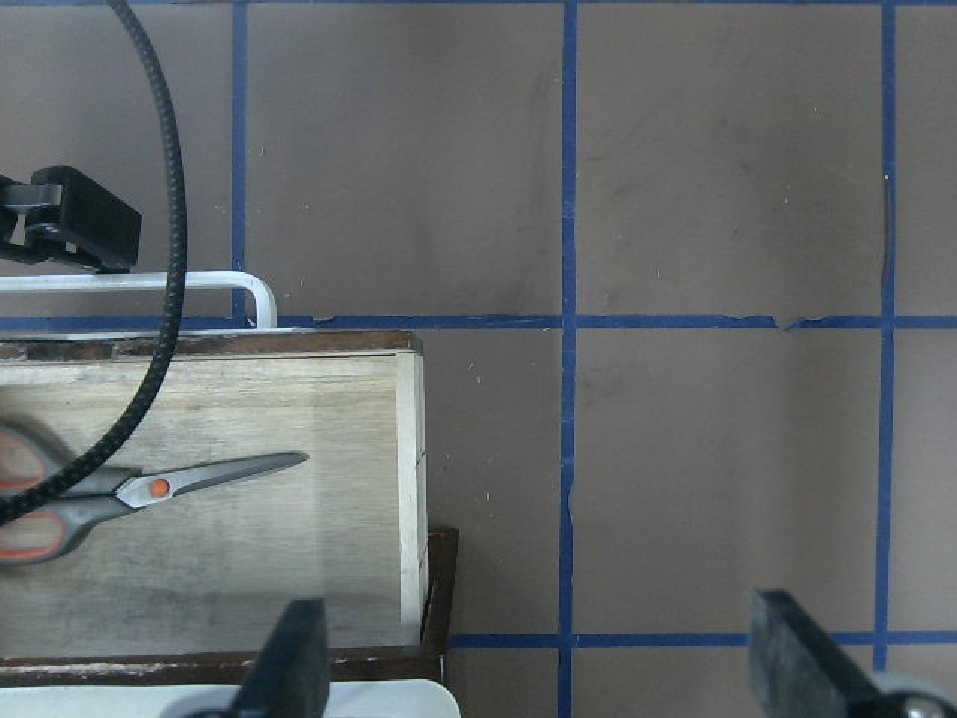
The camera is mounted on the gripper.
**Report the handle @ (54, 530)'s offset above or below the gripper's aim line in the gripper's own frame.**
5.8 centimeters down

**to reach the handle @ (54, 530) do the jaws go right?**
No

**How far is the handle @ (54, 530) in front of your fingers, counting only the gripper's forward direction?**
21.4 centimeters

